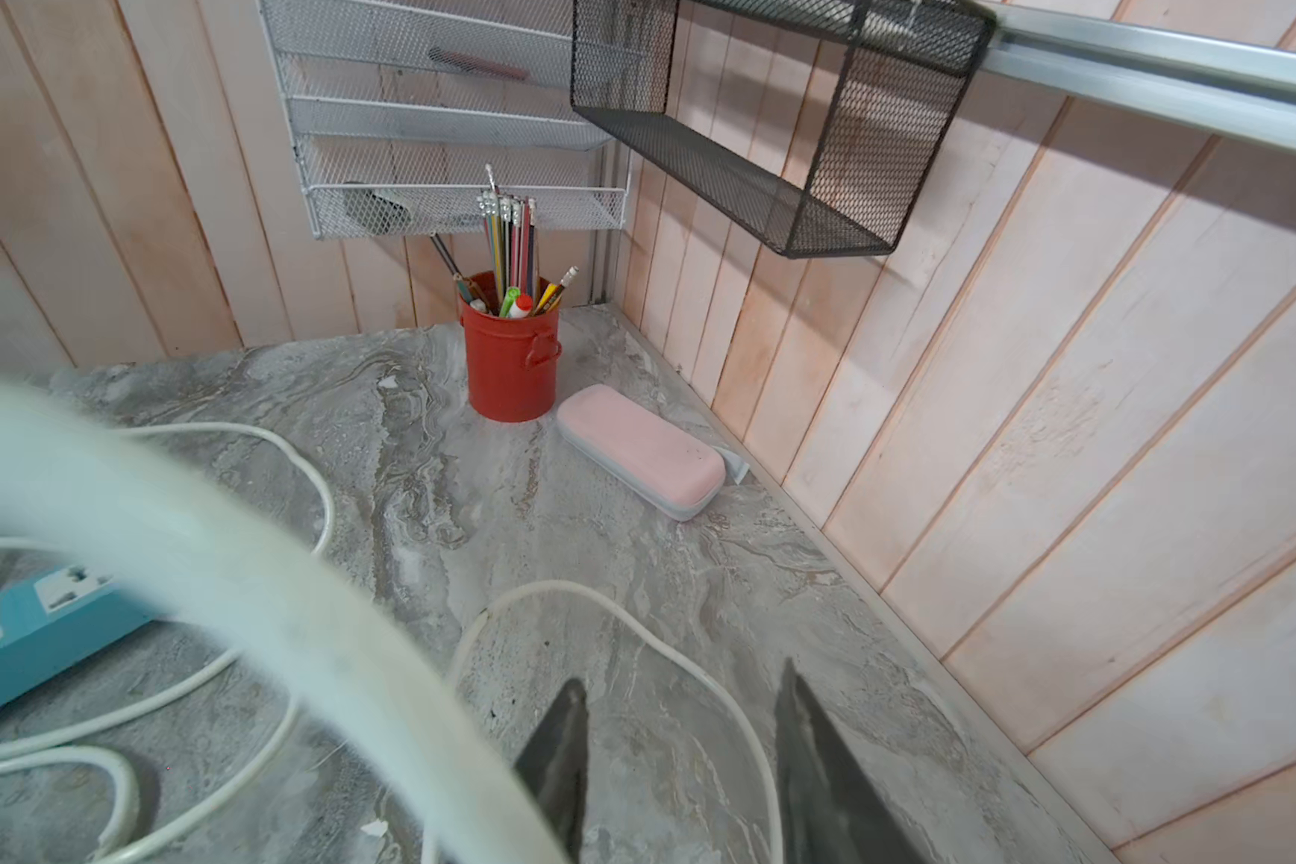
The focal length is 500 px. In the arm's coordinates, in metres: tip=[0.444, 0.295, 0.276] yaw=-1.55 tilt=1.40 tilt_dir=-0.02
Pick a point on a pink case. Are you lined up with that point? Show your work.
Pink case: at (659, 459)
Where the gripper would land, going straight down: below the picture
Error right in the picture ~ 0.013 m
Error up in the picture ~ 0.308 m
Picture right, in the arm's axes = (cos(yaw), sin(yaw)) = (cos(-1.55), sin(-1.55)) = (0.021, -1.000)
Picture up, in the arm's axes = (-sin(yaw), cos(yaw)) = (1.000, 0.021)
Move = error right * picture right + error up * picture up = 0.013 * (0.021, -1.000) + 0.308 * (1.000, 0.021) = (0.308, -0.007) m
Target = tip + move = (0.444, 0.295) + (0.308, -0.007) = (0.752, 0.288) m
Length of the move = sqrt(0.308**2 + (-0.007)**2) = 0.308 m
Lined up (within 0.02 m)? 0.308 >= 0.02, so no
